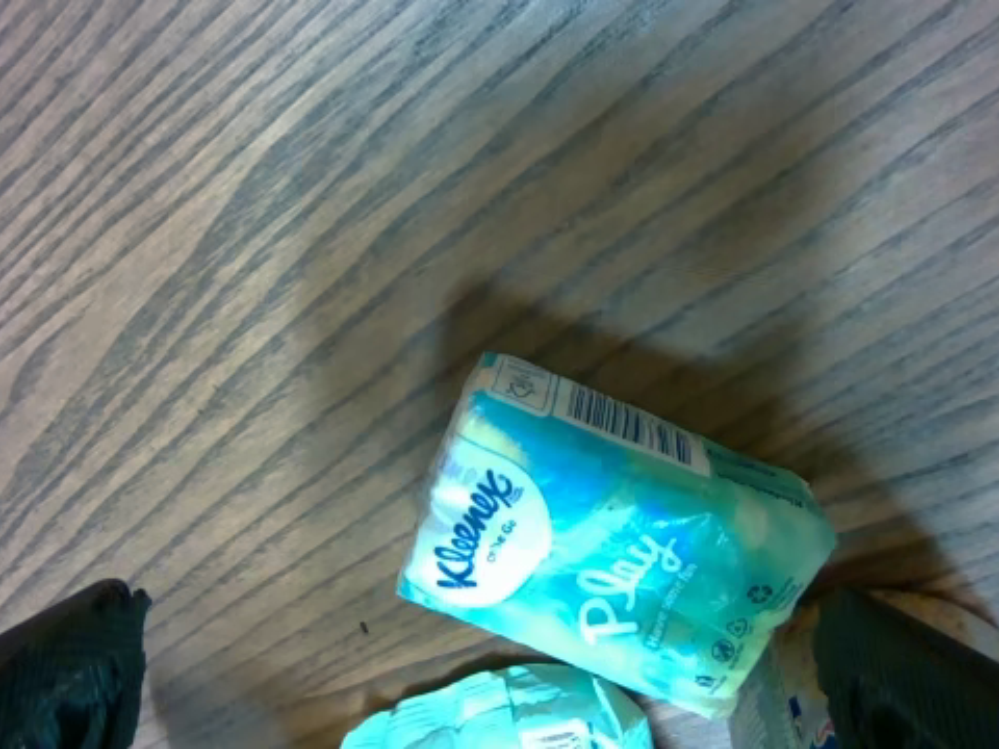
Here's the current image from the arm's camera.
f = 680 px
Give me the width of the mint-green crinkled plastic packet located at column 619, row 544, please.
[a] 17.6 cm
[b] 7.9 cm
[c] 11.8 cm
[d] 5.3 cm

d

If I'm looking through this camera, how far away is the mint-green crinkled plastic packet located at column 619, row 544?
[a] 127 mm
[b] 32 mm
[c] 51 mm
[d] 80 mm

a

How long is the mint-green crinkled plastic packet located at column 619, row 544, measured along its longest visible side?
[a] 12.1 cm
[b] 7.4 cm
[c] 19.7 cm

b

